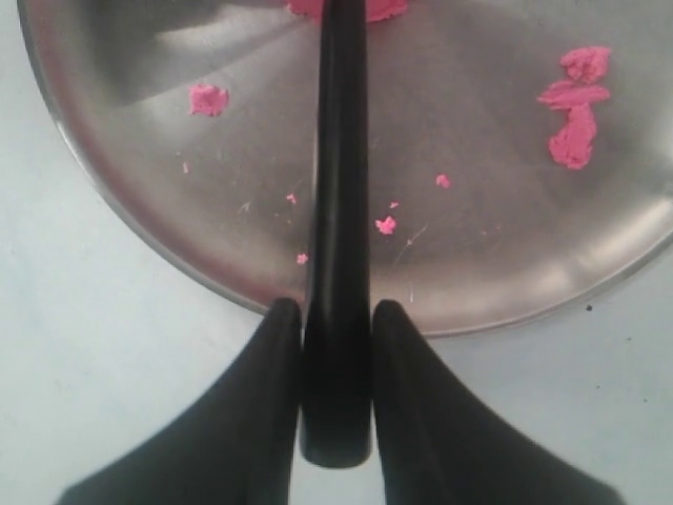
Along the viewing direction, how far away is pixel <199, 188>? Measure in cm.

Pixel <199, 188> sits about 18.6 cm away.

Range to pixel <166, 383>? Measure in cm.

Looks like 20.1 cm.

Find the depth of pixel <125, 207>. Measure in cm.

About 18.1 cm from the camera.

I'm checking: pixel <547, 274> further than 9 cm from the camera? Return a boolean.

True

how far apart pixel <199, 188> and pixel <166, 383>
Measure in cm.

My estimate is 7.7 cm.

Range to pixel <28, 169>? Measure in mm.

I'd say 208 mm.

